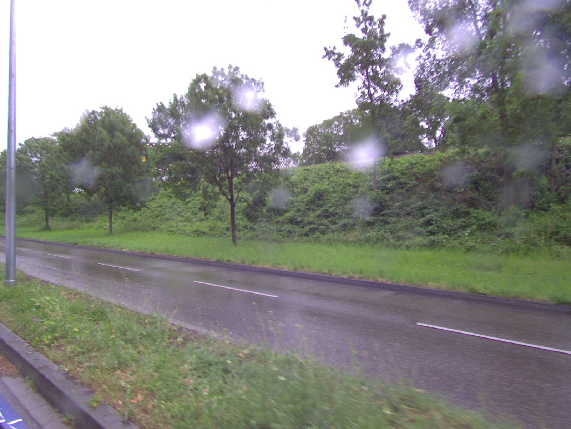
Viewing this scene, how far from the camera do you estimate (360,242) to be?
1737 cm

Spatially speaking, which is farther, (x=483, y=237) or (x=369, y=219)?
(x=369, y=219)

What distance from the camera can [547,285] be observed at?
324 inches

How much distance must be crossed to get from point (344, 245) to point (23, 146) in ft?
124

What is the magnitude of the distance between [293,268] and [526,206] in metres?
11.5

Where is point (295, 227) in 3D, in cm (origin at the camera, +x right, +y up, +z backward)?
(59, -82, -2210)

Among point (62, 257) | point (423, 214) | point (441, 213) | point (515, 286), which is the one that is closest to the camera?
point (515, 286)

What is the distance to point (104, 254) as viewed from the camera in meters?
18.7

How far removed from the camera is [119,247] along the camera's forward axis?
19.7 m

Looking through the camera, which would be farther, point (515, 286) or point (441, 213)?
point (441, 213)

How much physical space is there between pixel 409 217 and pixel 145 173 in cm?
2105

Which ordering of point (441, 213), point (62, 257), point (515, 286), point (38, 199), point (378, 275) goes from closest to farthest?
point (515, 286)
point (378, 275)
point (62, 257)
point (441, 213)
point (38, 199)

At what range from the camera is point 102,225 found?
120 feet

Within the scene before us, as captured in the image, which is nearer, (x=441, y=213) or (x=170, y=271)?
(x=170, y=271)

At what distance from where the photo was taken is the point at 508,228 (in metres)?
15.4

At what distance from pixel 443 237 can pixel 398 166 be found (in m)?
9.88

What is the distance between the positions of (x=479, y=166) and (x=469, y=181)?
1.03 meters

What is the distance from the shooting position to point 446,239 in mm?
15358

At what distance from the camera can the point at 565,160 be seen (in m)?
17.9

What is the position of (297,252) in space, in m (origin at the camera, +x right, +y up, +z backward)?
(0.46, -1.56, -14.89)

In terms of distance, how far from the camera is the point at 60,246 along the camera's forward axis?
23.7m

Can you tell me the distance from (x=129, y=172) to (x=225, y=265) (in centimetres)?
1751

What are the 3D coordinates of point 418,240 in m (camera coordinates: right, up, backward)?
(5.72, -1.11, -15.73)
